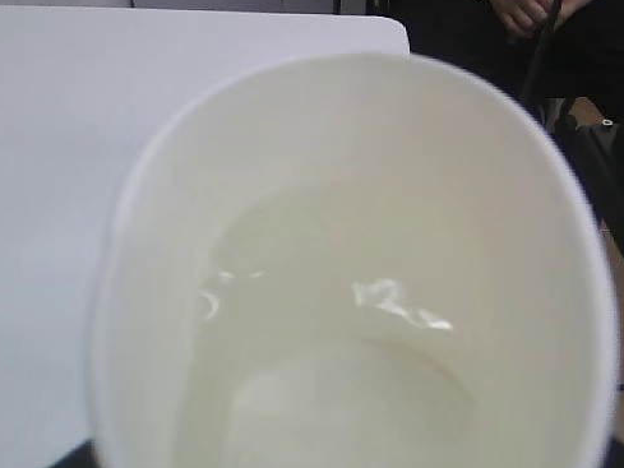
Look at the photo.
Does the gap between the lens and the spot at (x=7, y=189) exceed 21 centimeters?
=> yes
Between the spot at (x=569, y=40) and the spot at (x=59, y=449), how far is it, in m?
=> Best guess: 1.040 meters.
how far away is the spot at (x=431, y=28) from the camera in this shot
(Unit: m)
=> Roughly 1.041 meters.
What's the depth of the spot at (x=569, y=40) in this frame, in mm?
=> Roughly 1058 millimeters from the viewpoint.
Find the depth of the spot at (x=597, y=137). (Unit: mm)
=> I'd say 381 millimeters.
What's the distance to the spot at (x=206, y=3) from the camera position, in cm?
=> About 151.8 centimeters from the camera.
